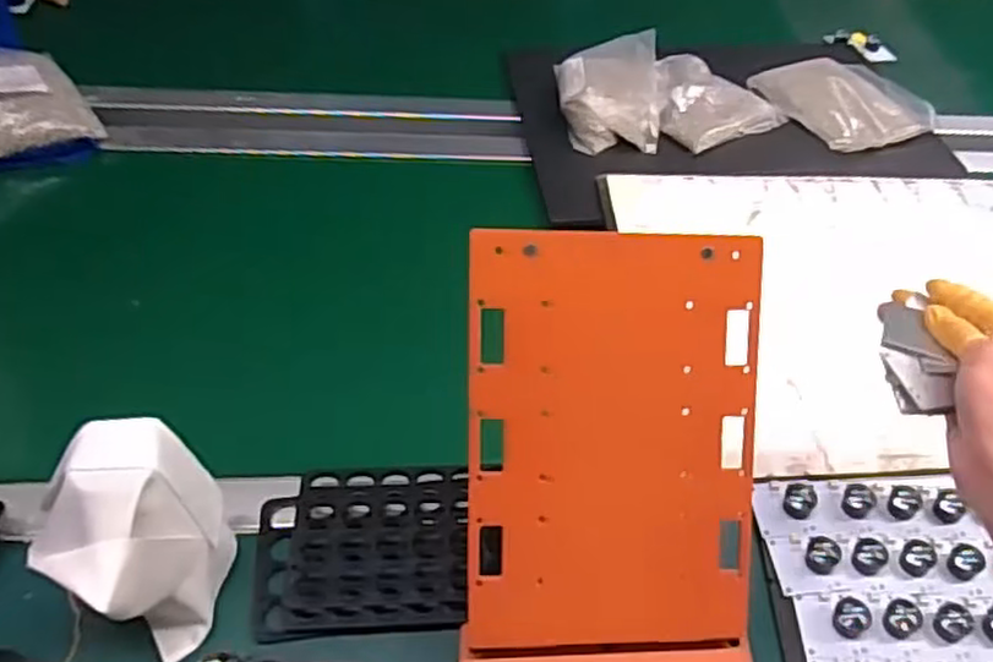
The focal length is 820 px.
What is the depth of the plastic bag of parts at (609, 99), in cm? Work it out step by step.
Endpoints: (652, 28), (652, 154)
Actual size ≈ 14.3 cm
Size in the image = 154 - 28 = 126 px
Depth = focal length * actual size / size in the image = 820 * 14.3 / 126 = 93.1 cm
